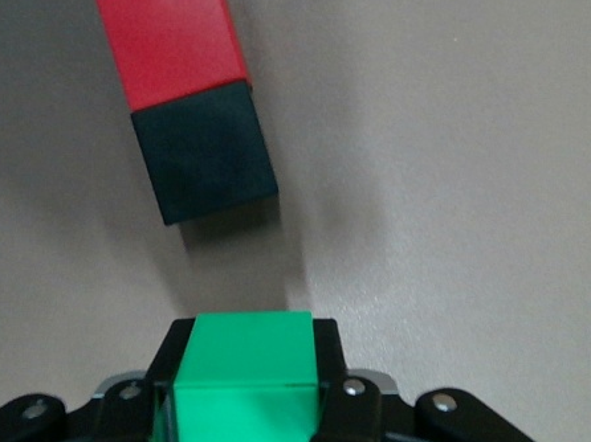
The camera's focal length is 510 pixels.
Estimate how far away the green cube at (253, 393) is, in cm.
11.5
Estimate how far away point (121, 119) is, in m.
0.178
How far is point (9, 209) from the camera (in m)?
0.178
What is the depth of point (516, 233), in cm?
18.6
